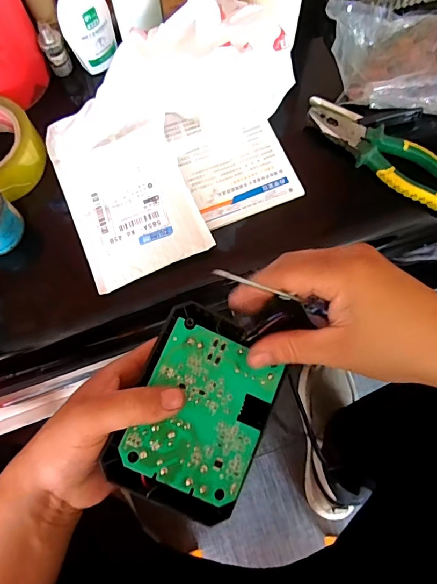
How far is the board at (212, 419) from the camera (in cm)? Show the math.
Edge pixels: (237, 326), (158, 503)
Actual size ≈ 13.1 cm
Apparent size = sqrt((237 - 158)^2 + (503 - 326)^2) = 194 px
Focal length ≈ 430 px
Depth = focal length * actual size / apparent size = 430 * 13.1 / 194 = 29.0 cm
